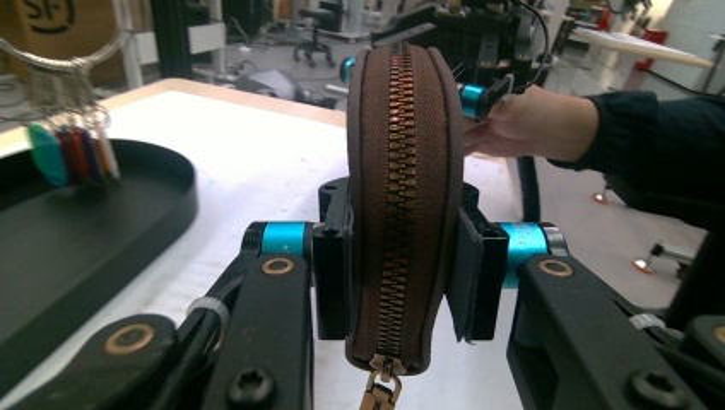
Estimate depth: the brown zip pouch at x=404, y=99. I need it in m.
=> roughly 0.08 metres
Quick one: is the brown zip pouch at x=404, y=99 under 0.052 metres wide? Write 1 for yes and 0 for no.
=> 1
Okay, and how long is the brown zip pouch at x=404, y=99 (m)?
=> roughly 0.08 metres
